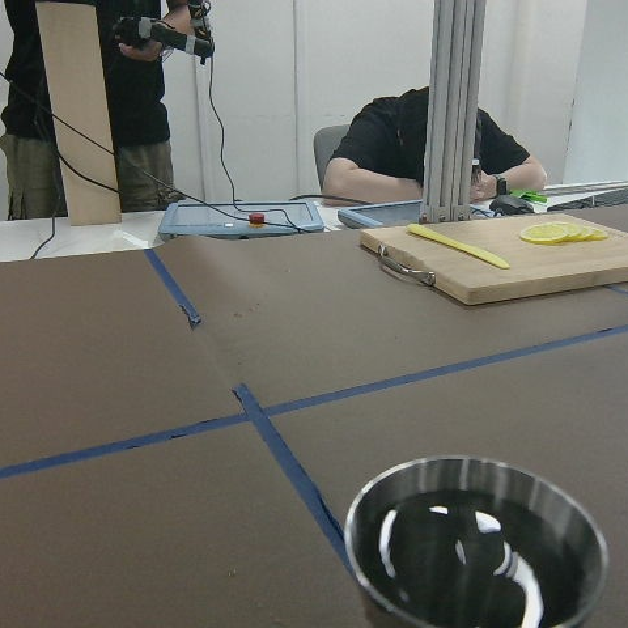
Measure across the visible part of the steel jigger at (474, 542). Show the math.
Actual span ≈ 11.4 cm
Endpoints: (344, 542), (605, 542)
Span in pixels = 605 - 344 = 261 px
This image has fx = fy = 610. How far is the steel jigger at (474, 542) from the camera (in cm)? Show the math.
Distance from the camera = focal length × actual span / span in pixels = 610 × 11.4 / 261 = 26.6 cm
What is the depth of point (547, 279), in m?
0.594
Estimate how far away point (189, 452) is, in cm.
33.2
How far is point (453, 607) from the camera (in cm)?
23.8
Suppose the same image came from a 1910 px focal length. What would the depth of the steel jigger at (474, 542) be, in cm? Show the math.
Distance from the camera = focal length × actual span / span in pixels = 1910 × 11.4 / 261 = 83.4 cm
